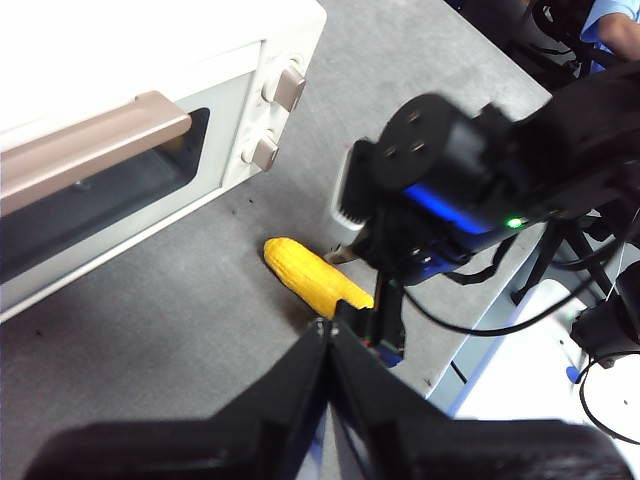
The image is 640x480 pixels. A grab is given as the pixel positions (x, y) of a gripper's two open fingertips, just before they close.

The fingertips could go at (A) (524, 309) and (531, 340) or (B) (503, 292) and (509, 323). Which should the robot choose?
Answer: A

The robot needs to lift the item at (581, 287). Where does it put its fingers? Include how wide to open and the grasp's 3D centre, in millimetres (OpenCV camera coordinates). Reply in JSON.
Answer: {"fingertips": [[517, 313], [531, 337]], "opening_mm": 29, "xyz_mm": [218, 94, 506]}

